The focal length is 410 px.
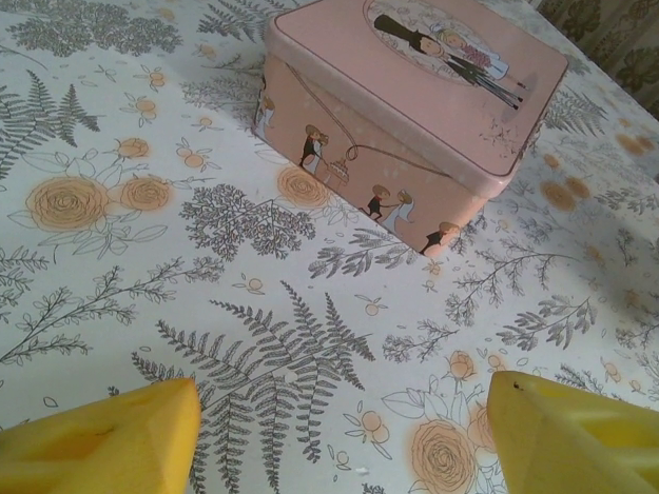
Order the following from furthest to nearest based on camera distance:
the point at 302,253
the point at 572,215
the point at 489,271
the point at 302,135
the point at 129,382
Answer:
the point at 572,215
the point at 489,271
the point at 302,135
the point at 302,253
the point at 129,382

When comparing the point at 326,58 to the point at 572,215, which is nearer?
the point at 326,58

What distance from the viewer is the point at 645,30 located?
63.3 cm

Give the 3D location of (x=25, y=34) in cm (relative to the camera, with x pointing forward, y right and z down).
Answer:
(30.1, -22.2, -15.6)

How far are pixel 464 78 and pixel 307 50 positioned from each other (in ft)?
0.384

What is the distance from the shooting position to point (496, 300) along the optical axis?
0.294m

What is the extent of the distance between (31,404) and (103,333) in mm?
40

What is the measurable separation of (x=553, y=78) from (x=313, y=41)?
8.47 inches

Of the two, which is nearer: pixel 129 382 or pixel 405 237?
pixel 129 382

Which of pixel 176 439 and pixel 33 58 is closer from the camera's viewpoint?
pixel 176 439

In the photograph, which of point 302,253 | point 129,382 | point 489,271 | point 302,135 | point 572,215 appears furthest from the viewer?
point 572,215

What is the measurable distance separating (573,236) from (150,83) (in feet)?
1.244

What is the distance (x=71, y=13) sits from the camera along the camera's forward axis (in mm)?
330

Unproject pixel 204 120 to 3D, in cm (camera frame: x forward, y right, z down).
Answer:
(30.7, -9.4, -9.5)

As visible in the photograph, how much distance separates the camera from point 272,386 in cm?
21.3

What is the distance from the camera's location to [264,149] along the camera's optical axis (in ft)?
1.016

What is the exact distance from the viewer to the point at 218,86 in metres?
0.334

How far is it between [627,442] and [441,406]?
0.175 m

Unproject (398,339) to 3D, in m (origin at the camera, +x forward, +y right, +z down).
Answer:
(0.251, 0.042, 0.057)

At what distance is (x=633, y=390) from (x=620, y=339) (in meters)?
0.040

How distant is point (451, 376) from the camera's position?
0.248m

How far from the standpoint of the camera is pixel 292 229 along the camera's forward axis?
0.900ft

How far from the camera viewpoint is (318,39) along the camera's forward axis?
0.257 meters
